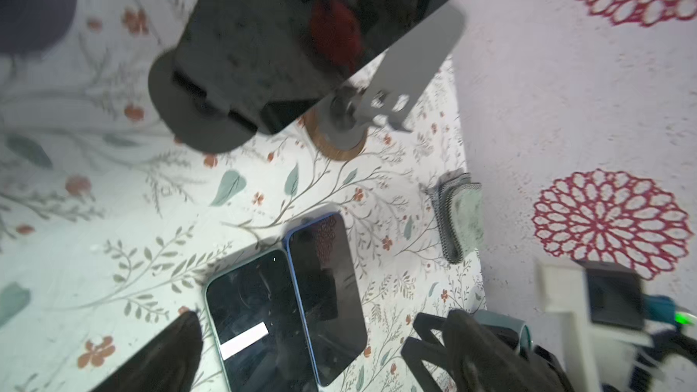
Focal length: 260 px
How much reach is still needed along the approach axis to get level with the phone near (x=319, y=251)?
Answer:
Approximately 12.2 cm.
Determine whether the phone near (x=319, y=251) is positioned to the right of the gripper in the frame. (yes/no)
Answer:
No.
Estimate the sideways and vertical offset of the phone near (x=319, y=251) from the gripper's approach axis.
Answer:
1.1 cm to the left, then 7.7 cm down.
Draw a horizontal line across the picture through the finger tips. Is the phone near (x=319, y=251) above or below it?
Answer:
Above.
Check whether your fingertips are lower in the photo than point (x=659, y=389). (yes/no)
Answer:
No.
